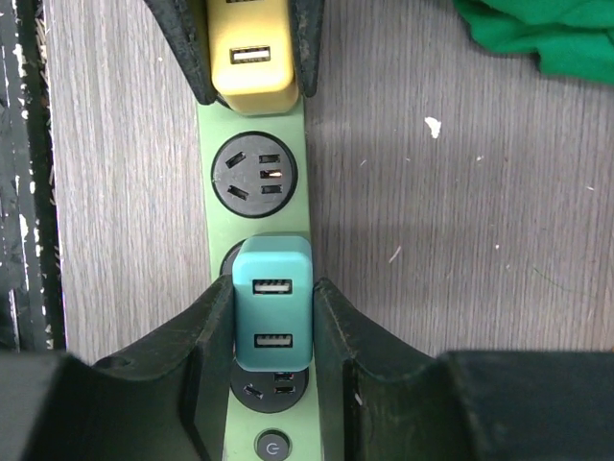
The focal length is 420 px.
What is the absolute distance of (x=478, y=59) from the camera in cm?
19.9

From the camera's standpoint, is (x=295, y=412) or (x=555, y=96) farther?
(x=555, y=96)

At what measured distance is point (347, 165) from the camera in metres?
0.206

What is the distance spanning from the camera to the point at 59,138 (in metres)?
0.203

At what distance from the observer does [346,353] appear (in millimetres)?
81

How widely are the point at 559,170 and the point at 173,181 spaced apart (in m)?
0.189

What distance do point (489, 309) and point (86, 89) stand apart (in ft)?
0.759

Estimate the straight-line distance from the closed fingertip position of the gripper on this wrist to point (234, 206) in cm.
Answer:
4.2

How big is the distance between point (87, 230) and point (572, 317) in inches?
9.96

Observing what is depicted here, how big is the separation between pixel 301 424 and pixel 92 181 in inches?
6.15

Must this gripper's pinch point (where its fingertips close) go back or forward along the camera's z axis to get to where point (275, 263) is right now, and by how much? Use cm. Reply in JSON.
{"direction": "back", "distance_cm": 1.8}

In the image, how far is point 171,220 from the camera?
209mm

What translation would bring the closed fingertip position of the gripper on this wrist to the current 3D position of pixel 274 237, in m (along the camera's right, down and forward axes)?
(0.001, -0.017, 0.003)

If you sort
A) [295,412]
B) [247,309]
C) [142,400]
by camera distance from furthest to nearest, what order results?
[295,412] → [247,309] → [142,400]

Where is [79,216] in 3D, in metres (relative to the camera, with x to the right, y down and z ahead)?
(-0.119, -0.007, 0.208)

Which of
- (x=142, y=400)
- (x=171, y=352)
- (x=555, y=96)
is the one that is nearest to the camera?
(x=142, y=400)

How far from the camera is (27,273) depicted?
211 mm

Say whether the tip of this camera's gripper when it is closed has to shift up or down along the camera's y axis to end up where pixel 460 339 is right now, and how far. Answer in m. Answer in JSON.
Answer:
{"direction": "down", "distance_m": 0.037}

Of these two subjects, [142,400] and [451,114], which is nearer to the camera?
[142,400]

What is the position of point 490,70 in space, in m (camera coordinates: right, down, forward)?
(0.086, -0.075, 0.200)

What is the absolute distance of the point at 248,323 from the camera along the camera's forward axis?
0.130 metres

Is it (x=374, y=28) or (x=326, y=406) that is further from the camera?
(x=374, y=28)

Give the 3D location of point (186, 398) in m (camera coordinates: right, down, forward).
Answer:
(-0.023, 0.032, 0.076)

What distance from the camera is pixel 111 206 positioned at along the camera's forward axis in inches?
8.16

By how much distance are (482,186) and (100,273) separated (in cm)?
19.9

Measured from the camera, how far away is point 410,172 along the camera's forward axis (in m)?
0.206
